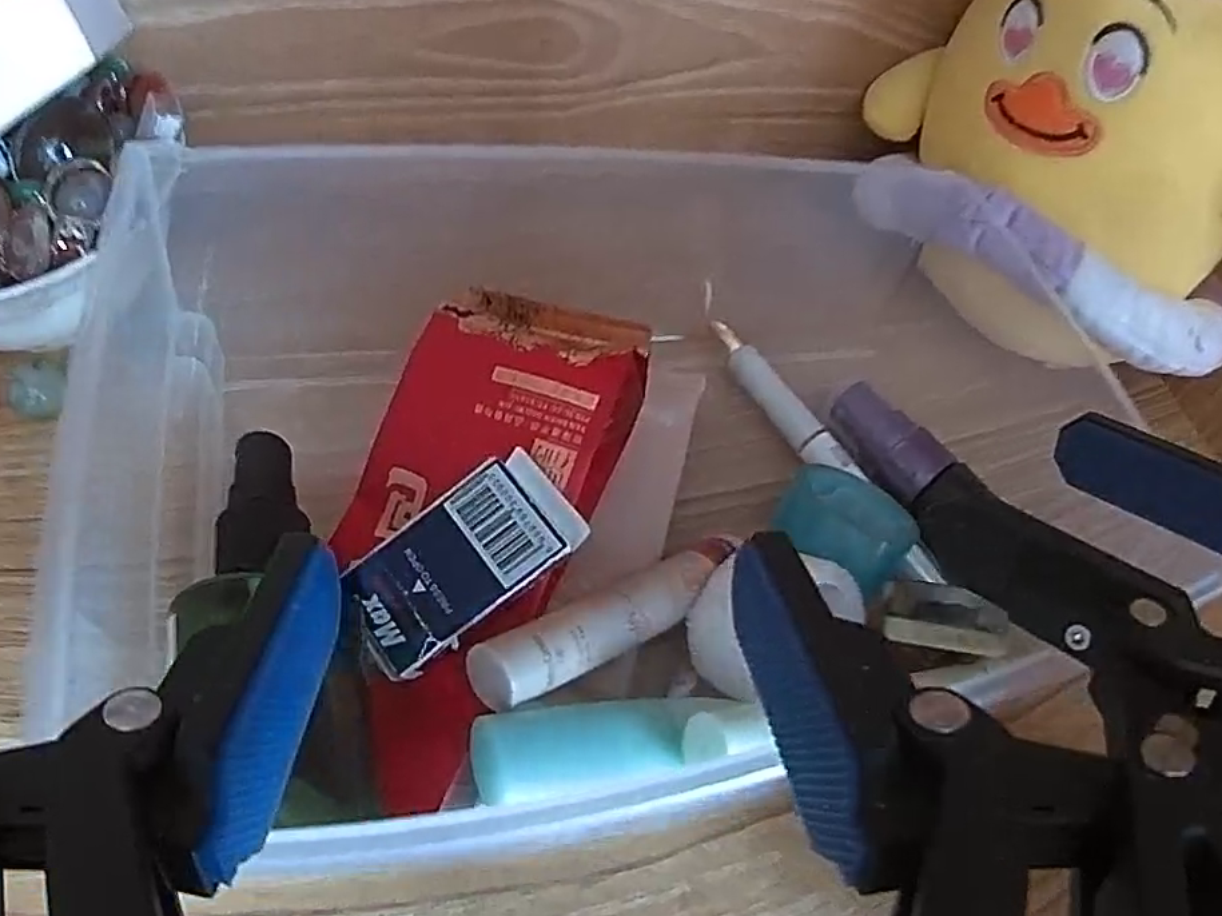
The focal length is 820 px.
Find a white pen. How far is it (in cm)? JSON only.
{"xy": [772, 389], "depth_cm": 25.1}
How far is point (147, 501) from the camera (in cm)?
16.5
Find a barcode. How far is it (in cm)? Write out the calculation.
Position in the image: (508, 524)
Edge pixels: (469, 480), (537, 572)
Size in pixels = √((537 - 469)² + (572 - 480)²) = 114 px
Physical size ≈ 2.5 cm
Distance = focal length · physical size / size in pixels = 820 · 2.5 / 114 = 18.0 cm
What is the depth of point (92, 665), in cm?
11.2
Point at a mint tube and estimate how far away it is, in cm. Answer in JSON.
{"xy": [577, 747], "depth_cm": 14.4}
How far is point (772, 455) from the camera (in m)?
0.246
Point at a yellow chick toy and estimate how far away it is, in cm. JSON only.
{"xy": [1113, 106], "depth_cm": 22.2}
